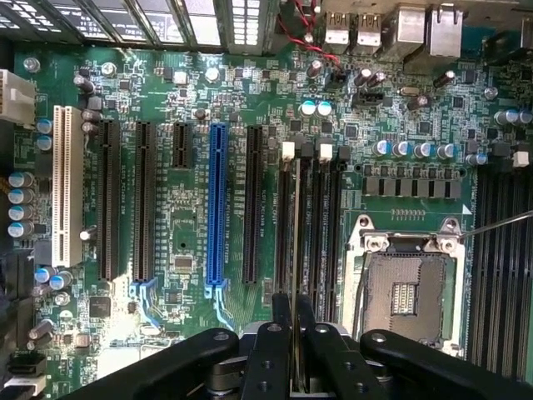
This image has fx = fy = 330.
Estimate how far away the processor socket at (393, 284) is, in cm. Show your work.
Physical size: about 7.7 cm
Edge pixels: (344, 283), (463, 286)
Size in the image = sqrt((463 - 344)^2 + (286 - 283)^2) = 119 px
Distance = focal length * physical size / size in the image = 330 * 7.7 / 119 = 21.4 cm
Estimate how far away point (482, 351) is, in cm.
20.7
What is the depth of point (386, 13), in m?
0.174
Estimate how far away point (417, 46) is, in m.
0.172
